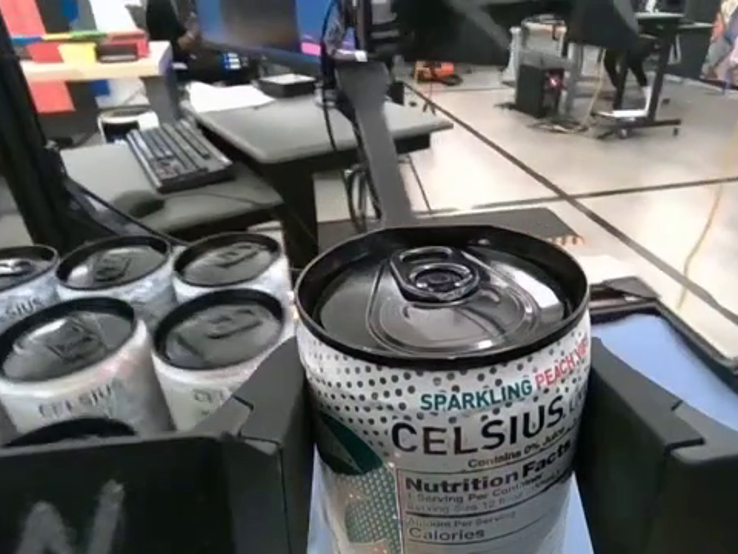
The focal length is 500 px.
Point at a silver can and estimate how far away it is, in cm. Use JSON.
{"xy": [216, 337], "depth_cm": 20.1}
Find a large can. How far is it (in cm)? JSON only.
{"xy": [445, 328], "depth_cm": 8.4}
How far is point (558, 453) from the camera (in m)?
0.084
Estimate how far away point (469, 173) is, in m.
3.969
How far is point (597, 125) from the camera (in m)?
4.924
